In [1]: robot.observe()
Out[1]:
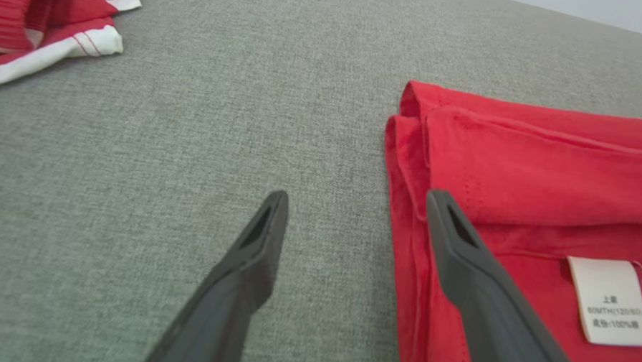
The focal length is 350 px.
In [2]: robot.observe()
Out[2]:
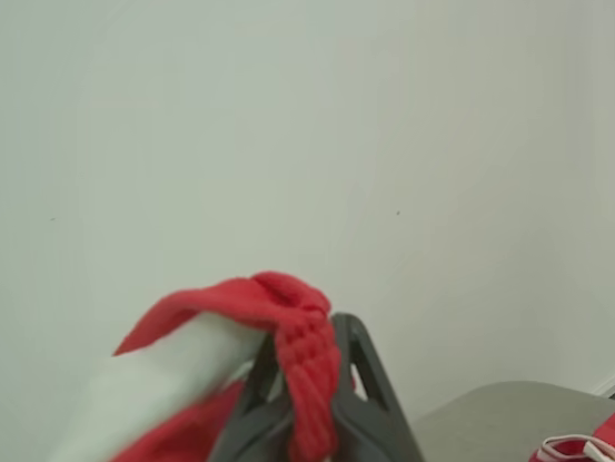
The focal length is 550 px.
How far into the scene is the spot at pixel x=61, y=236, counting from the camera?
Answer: about 44.2 cm
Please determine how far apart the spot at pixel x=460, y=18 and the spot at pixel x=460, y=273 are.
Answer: about 34.4 cm
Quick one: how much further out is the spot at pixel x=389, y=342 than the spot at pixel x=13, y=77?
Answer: about 26.3 cm
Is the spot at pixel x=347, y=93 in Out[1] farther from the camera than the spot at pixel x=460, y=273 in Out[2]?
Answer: no
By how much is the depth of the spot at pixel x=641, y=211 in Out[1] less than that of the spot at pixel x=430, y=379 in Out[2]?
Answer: 61.5 cm
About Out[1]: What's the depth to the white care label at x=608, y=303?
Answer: about 11.6 cm
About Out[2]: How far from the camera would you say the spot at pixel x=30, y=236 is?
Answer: about 42.7 cm
